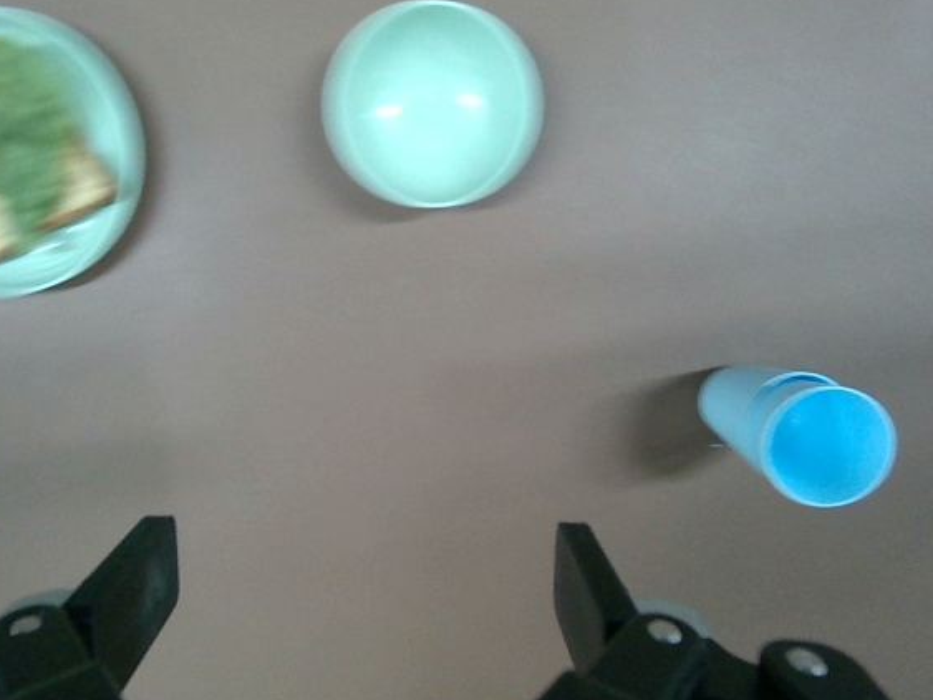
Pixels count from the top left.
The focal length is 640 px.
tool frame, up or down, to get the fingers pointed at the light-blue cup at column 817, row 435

down

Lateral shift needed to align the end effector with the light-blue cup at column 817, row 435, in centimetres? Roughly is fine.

right: 29 centimetres

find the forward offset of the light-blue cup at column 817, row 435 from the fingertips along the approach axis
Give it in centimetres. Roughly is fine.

around 27 centimetres

